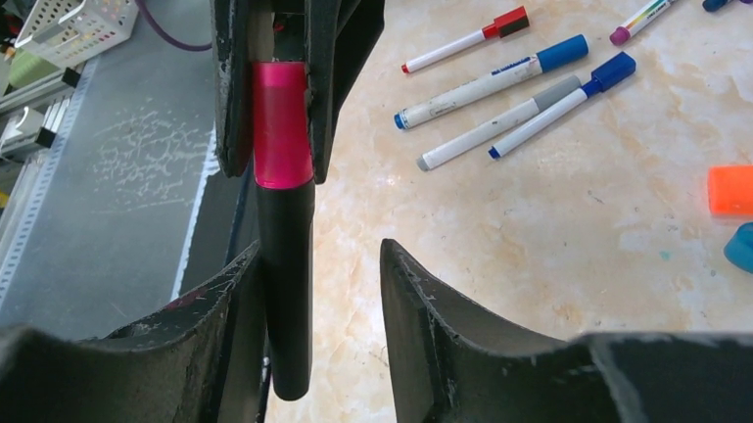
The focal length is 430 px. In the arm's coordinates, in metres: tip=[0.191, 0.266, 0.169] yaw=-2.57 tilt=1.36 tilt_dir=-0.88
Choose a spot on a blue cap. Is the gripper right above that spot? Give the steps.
Blue cap: pixel (564, 53)
Going straight down, the gripper lands at: (326, 249)
Offset right in the image ≈ 0.106 m
Offset up in the image ≈ 0.167 m
Image right, in the arm's axes = (cos(yaw), sin(yaw)) = (cos(-2.57), sin(-2.57)) = (-0.841, -0.541)
Image up, in the arm's axes = (-sin(yaw), cos(yaw)) = (0.541, -0.841)
Move = offset right × image right + offset up × image up = 0.106 × (-0.841, -0.541) + 0.167 × (0.541, -0.841) = (0.001, -0.198) m
Target = tip + move = (0.191, 0.266) + (0.001, -0.198) = (0.192, 0.068) m
Distance to move = √(0.001² + (-0.198)²) = 0.198 m
Lined up (within 0.02 m)? 0.198 ≥ 0.02, so no
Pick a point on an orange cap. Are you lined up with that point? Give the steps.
Orange cap: pixel (728, 178)
Going straight down, the gripper lands at: (326, 249)
Offset right in the image ≈ 0.159 m
Offset up in the image ≈ 0.055 m
Image right, in the arm's axes = (cos(yaw), sin(yaw)) = (cos(-2.57), sin(-2.57)) = (-0.841, -0.541)
Image up, in the arm's axes = (-sin(yaw), cos(yaw)) = (0.541, -0.841)
Move = offset right × image right + offset up × image up = 0.159 × (-0.841, -0.541) + 0.055 × (0.541, -0.841) = (-0.104, -0.132) m
Target = tip + move = (0.191, 0.266) + (-0.104, -0.132) = (0.087, 0.134) m
Distance to move = √((-0.104)² + (-0.132)²) = 0.168 m
Lined up (within 0.02 m)? 0.168 ≥ 0.02, so no
